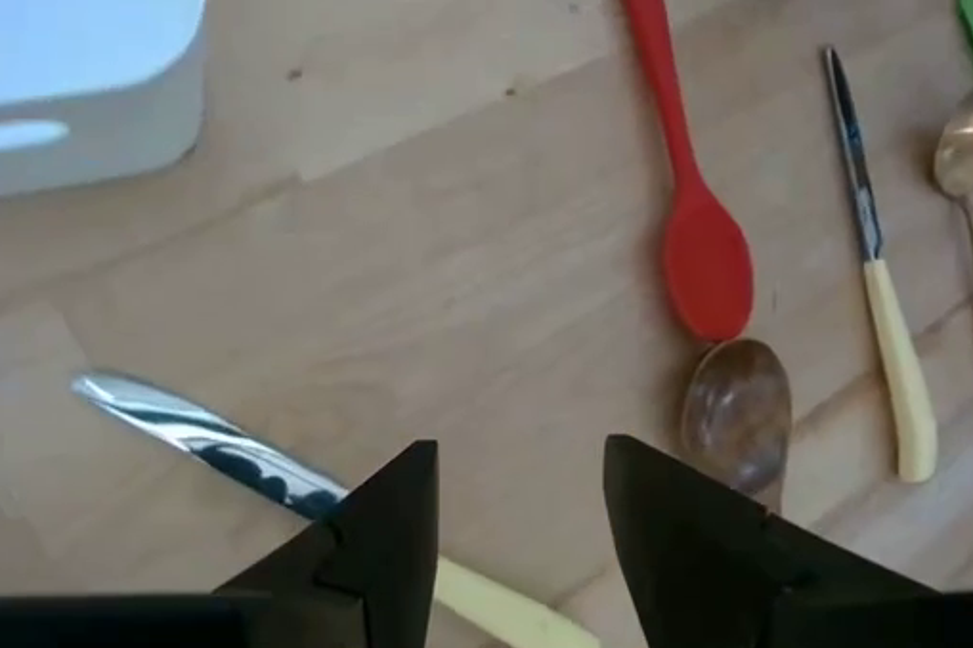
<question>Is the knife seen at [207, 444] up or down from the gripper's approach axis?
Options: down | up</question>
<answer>down</answer>
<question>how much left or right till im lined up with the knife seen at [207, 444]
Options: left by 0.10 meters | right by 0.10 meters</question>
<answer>left by 0.10 meters</answer>
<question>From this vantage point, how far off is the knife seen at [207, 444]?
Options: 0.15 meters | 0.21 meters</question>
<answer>0.21 meters</answer>
